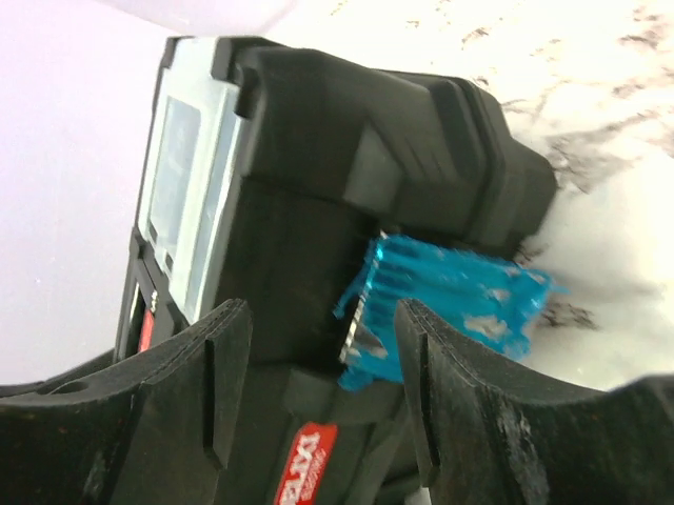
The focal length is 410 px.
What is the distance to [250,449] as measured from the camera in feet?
0.654

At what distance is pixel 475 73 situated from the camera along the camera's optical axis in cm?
32.1

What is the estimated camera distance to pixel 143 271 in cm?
25.9

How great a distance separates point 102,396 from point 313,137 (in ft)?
0.365

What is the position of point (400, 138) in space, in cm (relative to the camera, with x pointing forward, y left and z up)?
(16.2, -2.4, 4.6)

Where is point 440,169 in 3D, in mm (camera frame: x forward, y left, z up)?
(168, -41, 34)

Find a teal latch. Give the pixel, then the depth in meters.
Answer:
(453, 295), 0.180 meters

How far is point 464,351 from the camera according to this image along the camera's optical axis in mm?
93

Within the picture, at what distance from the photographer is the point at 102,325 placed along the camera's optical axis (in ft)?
2.075

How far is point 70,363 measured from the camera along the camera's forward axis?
610 millimetres

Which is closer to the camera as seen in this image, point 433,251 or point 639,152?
point 433,251

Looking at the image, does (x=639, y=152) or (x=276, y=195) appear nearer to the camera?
(x=276, y=195)

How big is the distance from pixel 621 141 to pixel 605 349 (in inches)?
4.77

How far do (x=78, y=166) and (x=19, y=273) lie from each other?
169 mm

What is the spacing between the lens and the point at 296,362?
0.628ft

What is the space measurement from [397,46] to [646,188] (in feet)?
0.855

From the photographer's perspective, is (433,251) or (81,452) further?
(433,251)

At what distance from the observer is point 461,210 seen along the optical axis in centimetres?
17.5
